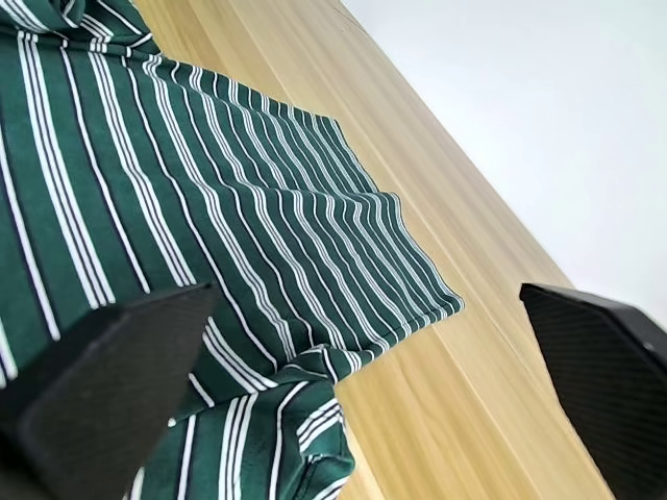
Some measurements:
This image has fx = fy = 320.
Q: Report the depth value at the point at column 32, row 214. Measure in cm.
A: 15.2 cm.
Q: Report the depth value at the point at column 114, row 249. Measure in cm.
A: 16.7 cm.
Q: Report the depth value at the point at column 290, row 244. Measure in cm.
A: 24.5 cm.
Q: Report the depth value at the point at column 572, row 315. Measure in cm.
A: 7.4 cm.
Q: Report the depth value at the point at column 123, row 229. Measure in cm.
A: 17.5 cm.
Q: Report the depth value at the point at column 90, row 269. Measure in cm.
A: 15.5 cm.
